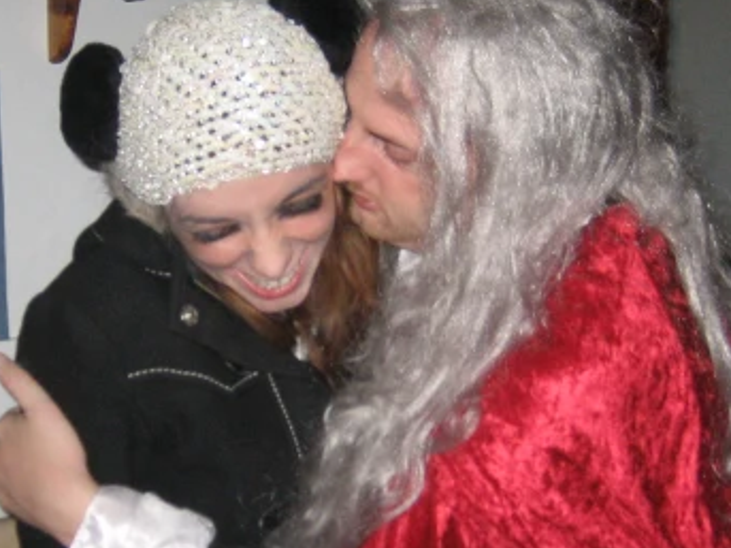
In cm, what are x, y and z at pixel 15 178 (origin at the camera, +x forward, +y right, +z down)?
(184, -51, -14)

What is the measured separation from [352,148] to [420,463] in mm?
301

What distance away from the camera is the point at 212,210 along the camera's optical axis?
1093mm

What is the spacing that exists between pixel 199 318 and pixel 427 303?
0.67 ft

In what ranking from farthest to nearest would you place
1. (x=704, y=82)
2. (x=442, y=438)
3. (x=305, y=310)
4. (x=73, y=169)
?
(x=704, y=82), (x=73, y=169), (x=305, y=310), (x=442, y=438)

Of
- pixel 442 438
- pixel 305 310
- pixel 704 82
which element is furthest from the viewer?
pixel 704 82

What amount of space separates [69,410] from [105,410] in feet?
0.12

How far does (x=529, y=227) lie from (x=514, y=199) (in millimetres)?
27

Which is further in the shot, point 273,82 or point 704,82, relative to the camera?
point 704,82

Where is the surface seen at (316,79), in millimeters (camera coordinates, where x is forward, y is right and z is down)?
(1120, -44, -170)

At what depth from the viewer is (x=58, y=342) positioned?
1.11 metres

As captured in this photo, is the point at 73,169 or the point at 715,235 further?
the point at 73,169

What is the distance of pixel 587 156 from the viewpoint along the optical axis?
111cm

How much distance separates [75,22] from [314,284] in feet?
2.51

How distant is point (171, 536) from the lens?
1063 millimetres

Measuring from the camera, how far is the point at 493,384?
1.05 m

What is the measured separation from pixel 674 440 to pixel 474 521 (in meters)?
0.18

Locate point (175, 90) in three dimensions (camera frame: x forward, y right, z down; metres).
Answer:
(1.07, -0.16, -0.15)

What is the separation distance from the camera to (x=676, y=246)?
1159mm

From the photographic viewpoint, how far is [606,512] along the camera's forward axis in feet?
3.37

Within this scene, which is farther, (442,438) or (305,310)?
(305,310)

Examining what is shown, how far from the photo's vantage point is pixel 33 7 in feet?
5.98

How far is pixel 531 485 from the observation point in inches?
40.1
